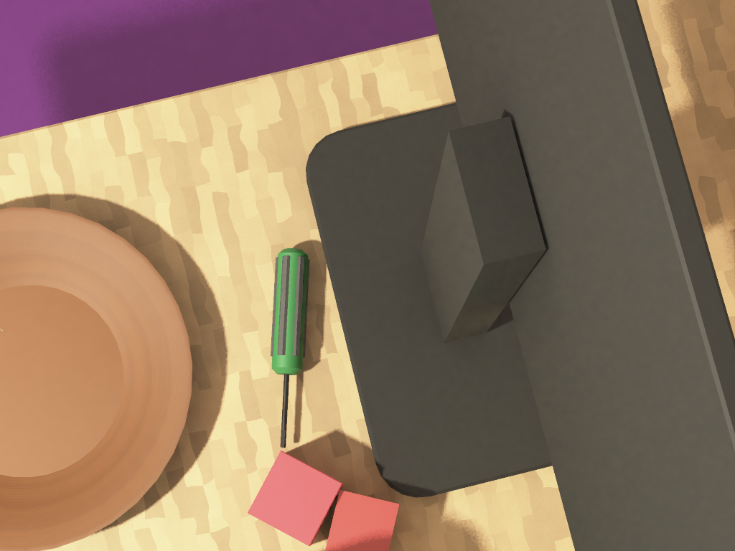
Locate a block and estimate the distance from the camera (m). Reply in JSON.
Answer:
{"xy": [362, 524], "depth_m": 0.779}

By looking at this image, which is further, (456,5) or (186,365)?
(186,365)

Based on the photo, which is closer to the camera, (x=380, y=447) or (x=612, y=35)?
(x=612, y=35)

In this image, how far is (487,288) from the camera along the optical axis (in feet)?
2.048

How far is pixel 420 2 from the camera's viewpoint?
168.5 centimetres

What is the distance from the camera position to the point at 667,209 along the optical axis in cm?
36.8

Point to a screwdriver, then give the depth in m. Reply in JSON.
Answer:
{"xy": [289, 320], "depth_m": 0.812}

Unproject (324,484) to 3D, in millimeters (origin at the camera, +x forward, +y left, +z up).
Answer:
(777, 23, -114)

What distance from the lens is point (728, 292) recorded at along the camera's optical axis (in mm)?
834

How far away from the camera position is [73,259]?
823mm

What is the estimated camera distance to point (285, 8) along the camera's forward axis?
5.521 ft

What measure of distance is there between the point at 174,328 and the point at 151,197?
0.086 metres

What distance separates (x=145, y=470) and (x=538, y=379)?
0.249 m

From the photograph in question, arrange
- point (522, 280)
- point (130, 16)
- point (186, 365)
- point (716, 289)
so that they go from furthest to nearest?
1. point (130, 16)
2. point (186, 365)
3. point (522, 280)
4. point (716, 289)

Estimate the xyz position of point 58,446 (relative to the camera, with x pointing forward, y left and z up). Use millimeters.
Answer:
(814, 177, -98)

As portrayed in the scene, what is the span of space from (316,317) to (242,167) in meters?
0.100

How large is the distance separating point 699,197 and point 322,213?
22.3 centimetres

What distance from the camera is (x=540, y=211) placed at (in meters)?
0.553

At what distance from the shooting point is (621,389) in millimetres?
481
